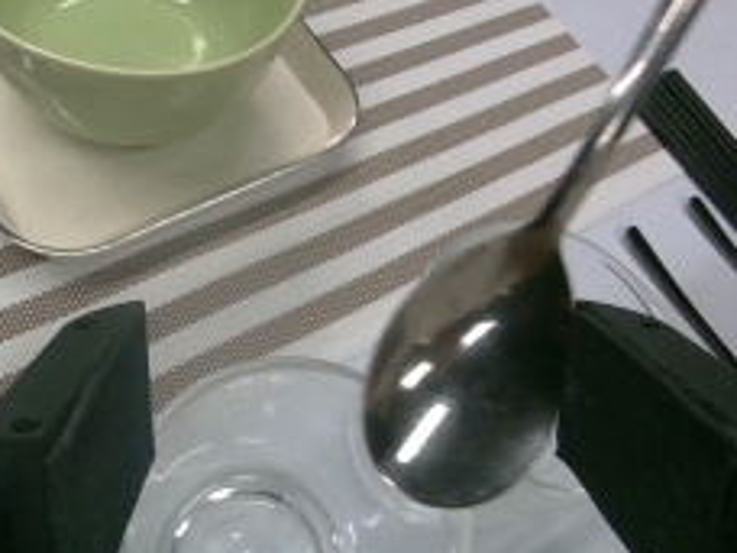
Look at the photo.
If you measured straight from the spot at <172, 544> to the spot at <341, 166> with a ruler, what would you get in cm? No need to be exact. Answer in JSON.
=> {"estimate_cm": 16}
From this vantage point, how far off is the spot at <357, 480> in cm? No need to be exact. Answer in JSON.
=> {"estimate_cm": 23}
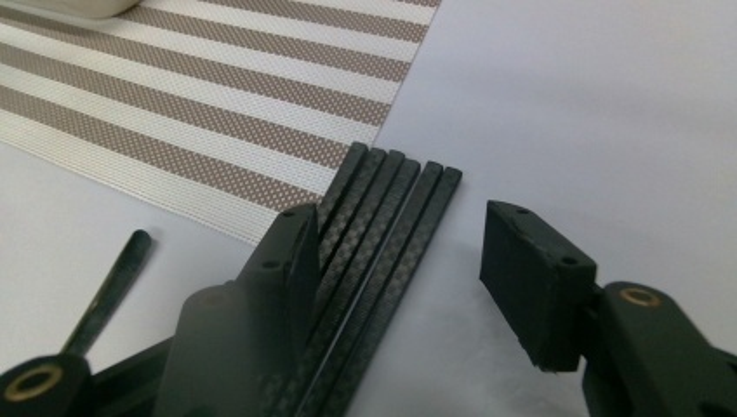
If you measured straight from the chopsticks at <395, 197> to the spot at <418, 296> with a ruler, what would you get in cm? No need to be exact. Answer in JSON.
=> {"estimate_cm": 3}
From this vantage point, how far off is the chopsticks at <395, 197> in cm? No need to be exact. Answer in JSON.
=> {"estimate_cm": 13}
